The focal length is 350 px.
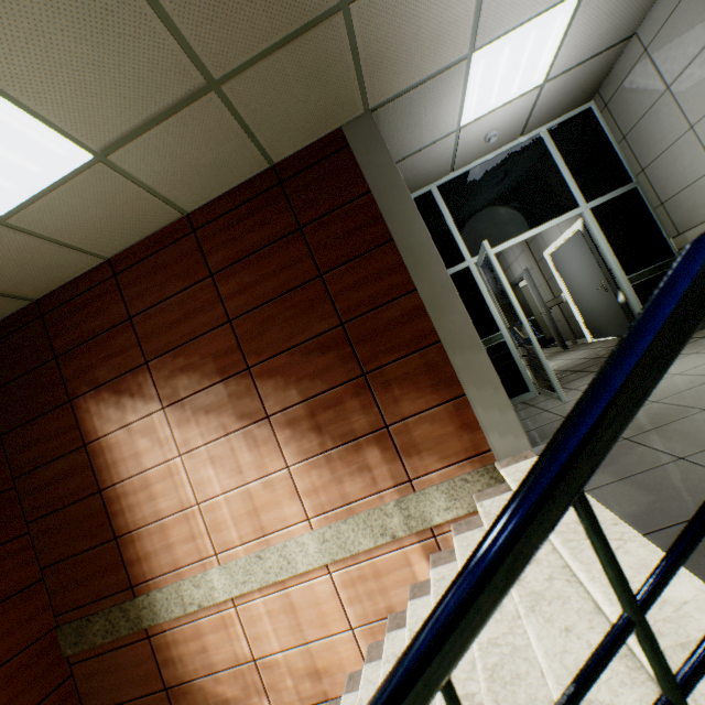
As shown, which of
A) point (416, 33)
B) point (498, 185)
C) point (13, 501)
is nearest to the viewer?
point (416, 33)

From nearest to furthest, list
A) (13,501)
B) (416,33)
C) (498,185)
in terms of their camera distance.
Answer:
(416,33)
(13,501)
(498,185)

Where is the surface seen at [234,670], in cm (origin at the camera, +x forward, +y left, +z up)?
(329, 110, -297)

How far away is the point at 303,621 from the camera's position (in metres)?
3.18

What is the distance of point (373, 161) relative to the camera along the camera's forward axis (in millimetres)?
3193

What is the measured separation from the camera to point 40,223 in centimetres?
291

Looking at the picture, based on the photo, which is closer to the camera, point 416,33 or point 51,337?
point 416,33

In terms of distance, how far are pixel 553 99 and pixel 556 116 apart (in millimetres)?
496

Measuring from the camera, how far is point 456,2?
2582mm

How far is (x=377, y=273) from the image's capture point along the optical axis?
10.4 ft

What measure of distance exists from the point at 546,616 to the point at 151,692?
4.07 metres

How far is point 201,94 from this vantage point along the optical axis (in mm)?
2457

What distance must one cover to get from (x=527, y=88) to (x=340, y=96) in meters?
2.35

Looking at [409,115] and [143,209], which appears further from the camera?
[409,115]

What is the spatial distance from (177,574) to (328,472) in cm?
185

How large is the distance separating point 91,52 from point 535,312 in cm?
1131

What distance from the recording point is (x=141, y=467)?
355 cm

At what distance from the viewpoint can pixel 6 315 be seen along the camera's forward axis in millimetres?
3893

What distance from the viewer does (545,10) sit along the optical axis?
2998 millimetres

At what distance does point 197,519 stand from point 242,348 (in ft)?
5.62

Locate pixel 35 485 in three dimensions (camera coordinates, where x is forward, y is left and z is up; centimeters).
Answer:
(379, 340, -143)

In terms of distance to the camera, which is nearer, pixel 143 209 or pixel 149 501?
pixel 143 209

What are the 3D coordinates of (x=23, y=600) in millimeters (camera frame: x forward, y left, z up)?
(3496, 3261, -2464)
